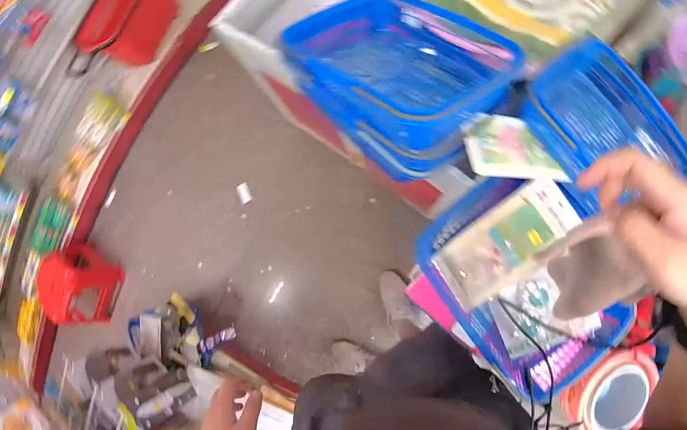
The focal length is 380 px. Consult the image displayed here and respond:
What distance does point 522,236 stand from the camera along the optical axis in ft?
1.803

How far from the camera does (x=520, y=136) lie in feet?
1.821

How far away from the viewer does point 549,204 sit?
544mm

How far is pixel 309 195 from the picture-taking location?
5.136 ft

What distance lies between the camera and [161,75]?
164.8cm

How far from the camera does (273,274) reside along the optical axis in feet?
5.095

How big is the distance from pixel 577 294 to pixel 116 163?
1932 mm

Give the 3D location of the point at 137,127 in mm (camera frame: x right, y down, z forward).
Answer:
(-1022, -457, 1672)

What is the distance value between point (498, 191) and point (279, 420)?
1.050 meters

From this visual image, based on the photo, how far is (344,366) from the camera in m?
1.428

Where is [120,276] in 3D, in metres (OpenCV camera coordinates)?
(-1.108, 0.267, 1.639)

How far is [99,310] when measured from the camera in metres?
1.628

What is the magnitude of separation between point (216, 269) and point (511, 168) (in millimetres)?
1367

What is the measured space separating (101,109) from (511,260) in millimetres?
1747

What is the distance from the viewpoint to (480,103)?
1.871ft

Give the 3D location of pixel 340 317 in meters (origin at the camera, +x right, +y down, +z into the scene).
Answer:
(-0.016, 0.404, 1.481)
